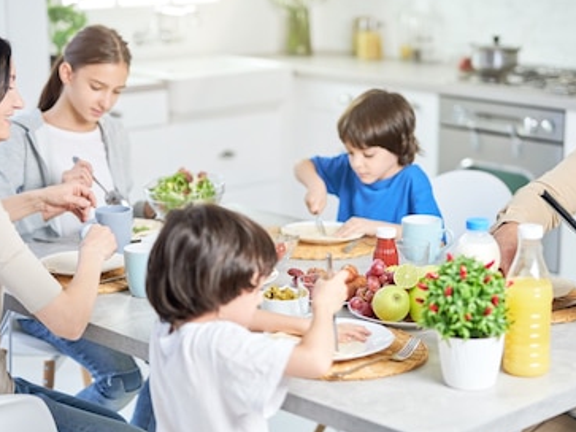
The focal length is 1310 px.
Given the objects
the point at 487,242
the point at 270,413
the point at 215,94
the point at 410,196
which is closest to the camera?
the point at 270,413

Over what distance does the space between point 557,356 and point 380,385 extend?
342 mm

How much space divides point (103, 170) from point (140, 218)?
188 millimetres

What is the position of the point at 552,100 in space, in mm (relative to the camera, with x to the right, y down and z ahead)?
(959, -417, 4701)

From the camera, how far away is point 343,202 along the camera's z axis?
352cm

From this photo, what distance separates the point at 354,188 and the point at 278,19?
9.61 feet

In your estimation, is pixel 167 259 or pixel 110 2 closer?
pixel 167 259

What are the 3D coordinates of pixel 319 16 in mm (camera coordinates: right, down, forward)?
(154, -964, 6331)

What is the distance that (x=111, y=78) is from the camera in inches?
131

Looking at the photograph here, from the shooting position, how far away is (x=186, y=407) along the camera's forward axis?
6.60 feet

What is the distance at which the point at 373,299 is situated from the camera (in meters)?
2.44

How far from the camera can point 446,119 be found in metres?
5.11

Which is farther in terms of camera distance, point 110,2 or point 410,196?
point 110,2

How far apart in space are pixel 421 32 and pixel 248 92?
939 mm

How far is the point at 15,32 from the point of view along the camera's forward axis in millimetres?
4375

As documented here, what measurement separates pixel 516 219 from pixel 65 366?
2105mm

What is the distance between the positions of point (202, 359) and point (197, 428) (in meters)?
0.12

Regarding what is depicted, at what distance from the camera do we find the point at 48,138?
338 cm

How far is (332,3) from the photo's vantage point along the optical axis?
631cm

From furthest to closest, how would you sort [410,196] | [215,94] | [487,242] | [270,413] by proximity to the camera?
[215,94]
[410,196]
[487,242]
[270,413]

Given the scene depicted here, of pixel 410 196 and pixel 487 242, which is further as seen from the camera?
pixel 410 196

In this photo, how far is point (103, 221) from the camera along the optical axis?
285 cm

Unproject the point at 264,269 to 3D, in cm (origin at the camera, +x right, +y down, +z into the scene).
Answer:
(-4, 8, 205)
